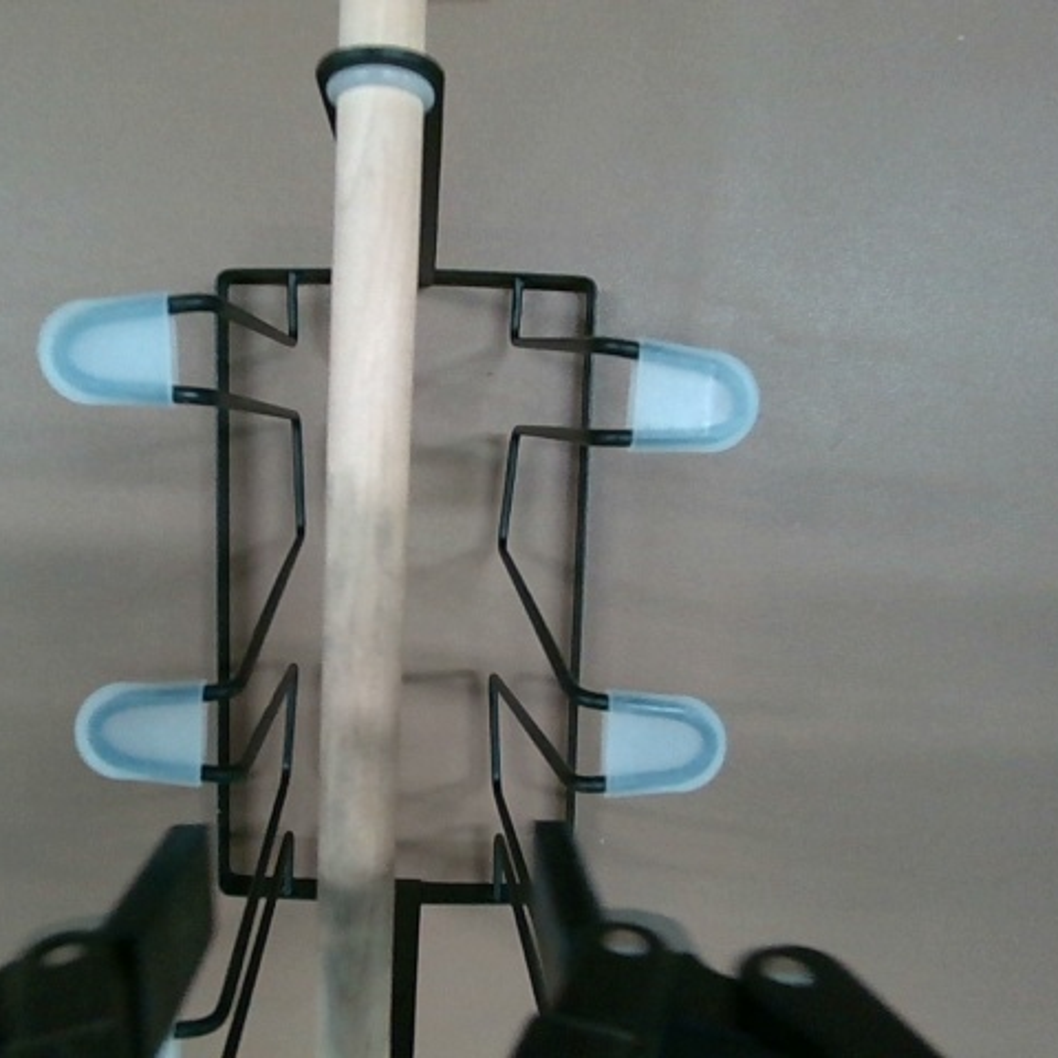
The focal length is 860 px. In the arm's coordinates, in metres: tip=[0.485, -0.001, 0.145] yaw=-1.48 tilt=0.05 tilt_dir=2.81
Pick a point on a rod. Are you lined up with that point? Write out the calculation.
Rod: pixel (378, 120)
Where the gripper would land: (372, 861)
Error right in the image ~ 0.006 m
Error up in the image ~ 0.129 m
Image right, in the arm's axes = (cos(yaw), sin(yaw)) = (cos(-1.48), sin(-1.48)) = (0.091, -0.996)
Image up, in the arm's axes = (-sin(yaw), cos(yaw)) = (0.996, 0.091)
Move = error right * image right + error up * image up = 0.006 * (0.091, -0.996) + 0.129 * (0.996, 0.091) = (0.129, 0.006) m
Goal = tip + move = (0.485, -0.001) + (0.129, 0.006) = (0.614, 0.005) m
Length of the move = sqrt(0.129**2 + 0.006**2) = 0.129 m
Lined up (within 0.02 m)? 0.129 >= 0.02, so no
